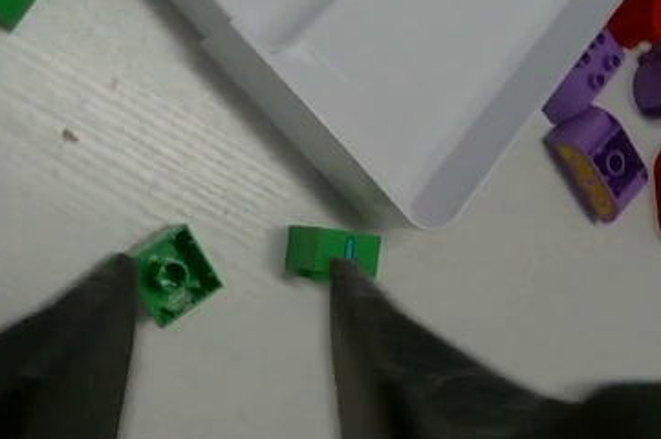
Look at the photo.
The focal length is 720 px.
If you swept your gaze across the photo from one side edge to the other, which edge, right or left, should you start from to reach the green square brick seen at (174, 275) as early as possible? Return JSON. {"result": "left"}
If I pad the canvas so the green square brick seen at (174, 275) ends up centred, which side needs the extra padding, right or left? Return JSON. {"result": "left"}
